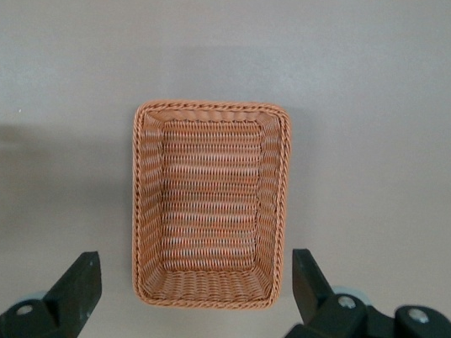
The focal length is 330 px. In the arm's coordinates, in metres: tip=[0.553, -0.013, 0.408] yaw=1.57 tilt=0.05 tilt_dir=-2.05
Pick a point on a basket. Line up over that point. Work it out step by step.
Basket: pixel (211, 161)
Spot straight below the gripper: (220, 150)
Offset right in the image ≈ -0.015 m
Offset up in the image ≈ -0.018 m
Image right, in the arm's axes = (cos(yaw), sin(yaw)) = (cos(1.57), sin(1.57)) = (0.001, 1.000)
Image up, in the arm's axes = (-sin(yaw), cos(yaw)) = (-1.000, 0.001)
Move = offset right · image right + offset up · image up = -0.015 · (0.001, 1.000) + (-0.018) · (-1.000, 0.001) = (0.018, -0.015) m
Goal = tip + move = (0.553, -0.013) + (0.018, -0.015) = (0.571, -0.028) m
Length of the move = √(0.018² + (-0.015)²) = 0.023 m
Lined up before moving (within 0.02 m)? 0.023 ≥ 0.02, so no
